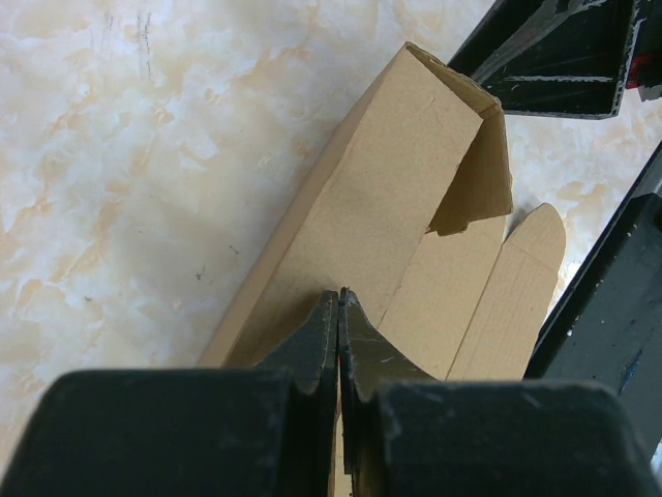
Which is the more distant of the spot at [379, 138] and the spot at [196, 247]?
spot at [196, 247]
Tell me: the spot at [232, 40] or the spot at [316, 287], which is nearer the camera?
spot at [316, 287]
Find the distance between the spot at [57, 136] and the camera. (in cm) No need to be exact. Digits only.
20
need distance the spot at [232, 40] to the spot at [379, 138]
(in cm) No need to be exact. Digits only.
13
